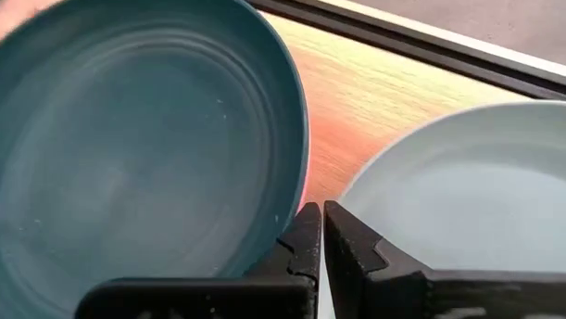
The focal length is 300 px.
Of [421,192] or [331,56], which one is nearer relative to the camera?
[421,192]

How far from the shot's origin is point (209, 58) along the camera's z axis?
166mm

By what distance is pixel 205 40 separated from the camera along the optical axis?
0.166 meters

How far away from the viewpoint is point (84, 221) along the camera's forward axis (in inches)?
6.07

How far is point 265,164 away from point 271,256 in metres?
0.082

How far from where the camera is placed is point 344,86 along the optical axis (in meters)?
0.163

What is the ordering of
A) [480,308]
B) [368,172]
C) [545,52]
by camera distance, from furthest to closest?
[545,52], [368,172], [480,308]

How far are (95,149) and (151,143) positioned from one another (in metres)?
0.032

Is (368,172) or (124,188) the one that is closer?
(368,172)

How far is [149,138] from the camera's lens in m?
0.165

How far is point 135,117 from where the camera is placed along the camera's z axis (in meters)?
0.169

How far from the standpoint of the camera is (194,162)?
156 millimetres

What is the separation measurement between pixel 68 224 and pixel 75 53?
0.097 metres

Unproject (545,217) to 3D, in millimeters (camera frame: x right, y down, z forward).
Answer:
(110, 24, 121)

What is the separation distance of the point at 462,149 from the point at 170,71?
15.5 centimetres

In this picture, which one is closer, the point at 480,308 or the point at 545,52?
the point at 480,308

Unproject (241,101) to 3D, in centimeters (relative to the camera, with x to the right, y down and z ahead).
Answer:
(-2.1, -3.0, 15.8)

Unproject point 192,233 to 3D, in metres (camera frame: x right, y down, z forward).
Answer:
(-0.043, 0.035, 0.143)

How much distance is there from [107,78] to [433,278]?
0.194 meters

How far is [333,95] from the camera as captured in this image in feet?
0.533

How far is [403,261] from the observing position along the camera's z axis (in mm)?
63

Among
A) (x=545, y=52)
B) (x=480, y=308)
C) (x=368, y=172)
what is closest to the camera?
(x=480, y=308)

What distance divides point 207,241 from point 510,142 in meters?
0.143
